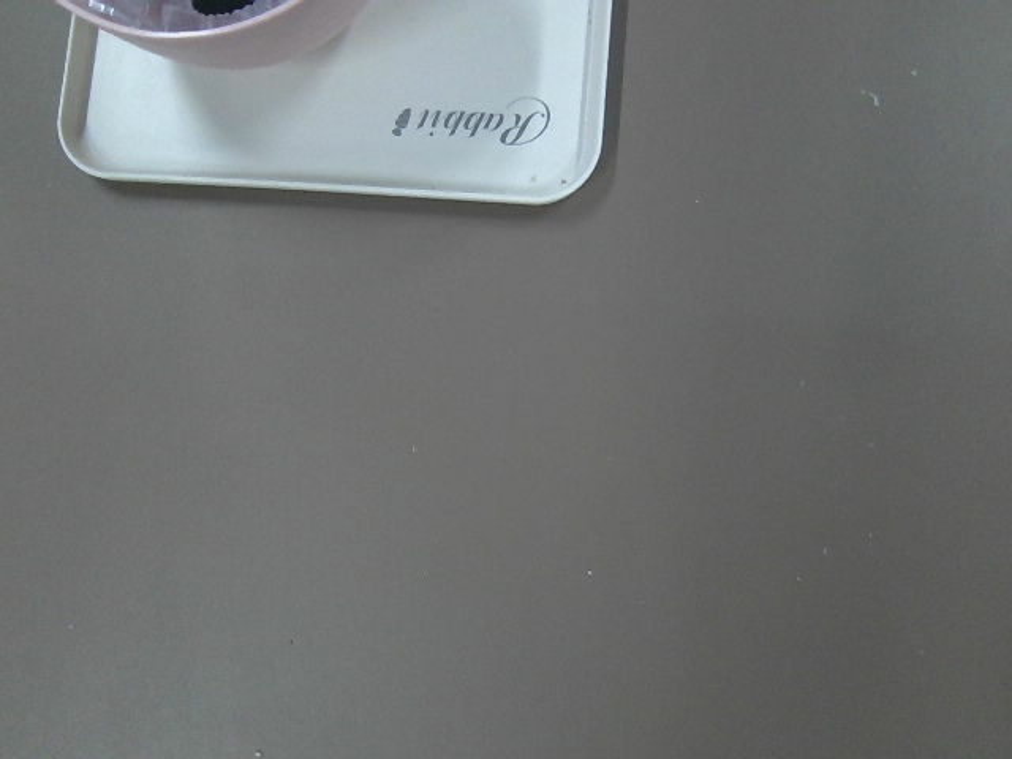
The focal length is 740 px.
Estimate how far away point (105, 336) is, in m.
0.41
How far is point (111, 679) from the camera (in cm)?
40.0
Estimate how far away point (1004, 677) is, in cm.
37.2
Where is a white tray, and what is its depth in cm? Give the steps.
Pixel: (332, 143)
Endpoints: (62, 101), (604, 101)
Apparent size = 604 − 62 = 542 px
True size ≈ 30.9 cm
Distance from the camera = focal length × true size ÷ apparent size = 740 × 30.9 ÷ 542 = 42.2 cm
